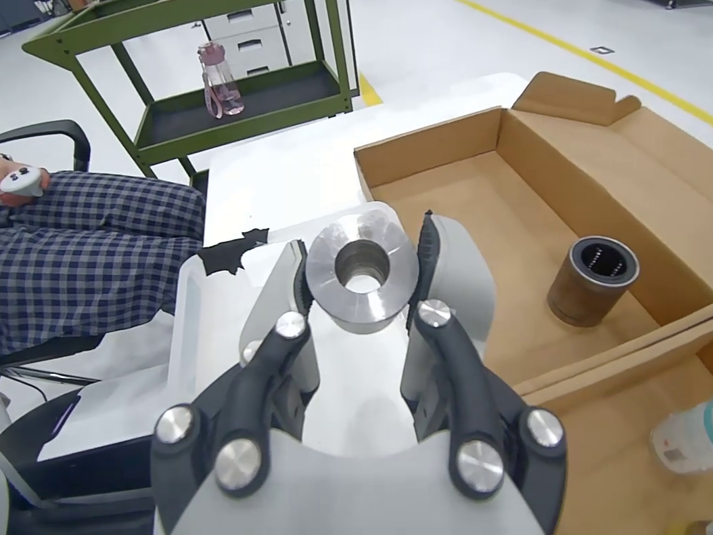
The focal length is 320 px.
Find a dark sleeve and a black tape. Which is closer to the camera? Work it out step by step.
Dark sleeve: at (592, 290), depth ≈ 24.9 cm
Black tape: at (229, 253), depth ≈ 29.1 cm
Depths: 24.9 < 29.1
Answer: dark sleeve
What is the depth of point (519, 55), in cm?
210.9
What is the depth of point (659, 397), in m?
0.24
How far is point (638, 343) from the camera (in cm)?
21.4
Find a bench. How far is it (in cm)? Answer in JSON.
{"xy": [269, 176], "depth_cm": 51.1}
